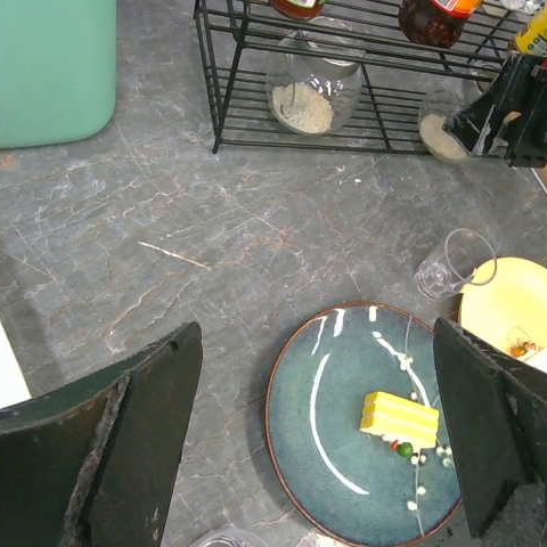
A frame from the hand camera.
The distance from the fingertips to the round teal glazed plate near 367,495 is 0.296 meters.
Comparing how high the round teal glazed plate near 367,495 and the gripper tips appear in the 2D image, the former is lower.
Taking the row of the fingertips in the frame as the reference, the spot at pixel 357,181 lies above it.
